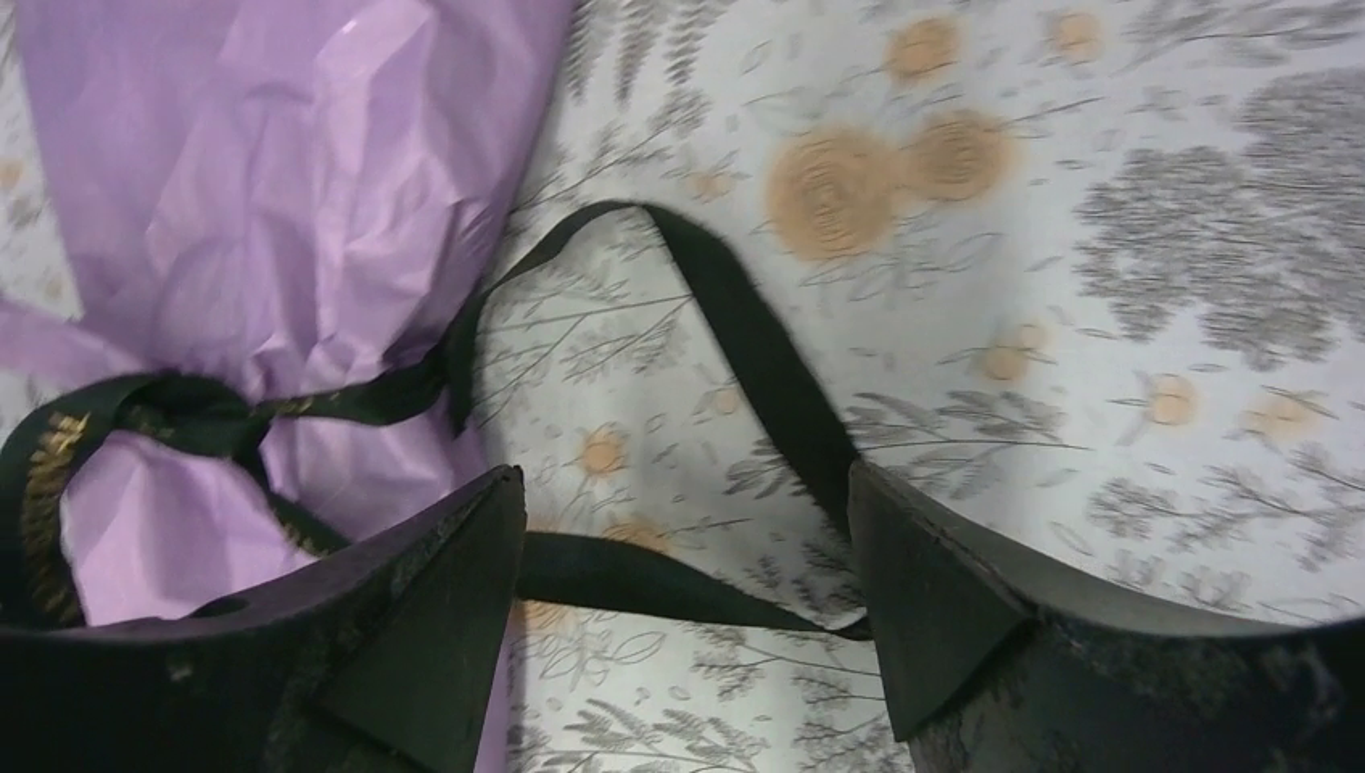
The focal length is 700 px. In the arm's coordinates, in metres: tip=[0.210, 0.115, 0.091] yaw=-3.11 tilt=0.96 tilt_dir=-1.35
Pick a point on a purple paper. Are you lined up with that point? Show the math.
Purple paper: at (282, 137)
Where the gripper would land if lowered straight down: (759, 464)
Offset right in the picture ≈ -0.156 m
Offset up in the picture ≈ 0.113 m
Picture right, in the arm's axes = (cos(yaw), sin(yaw)) = (cos(-3.11), sin(-3.11)) = (-1.000, -0.032)
Picture up, in the arm's axes = (-sin(yaw), cos(yaw)) = (0.032, -1.000)
Move = offset right × picture right + offset up × picture up = -0.156 × (-1.000, -0.032) + 0.113 × (0.032, -1.000) = (0.160, -0.108) m
Goal = tip + move = (0.210, 0.115) + (0.160, -0.108) = (0.370, 0.007) m
Length of the move = √(0.160² + (-0.108)²) = 0.193 m
Lined up (within 0.02 m)? 0.193 ≥ 0.02, so no
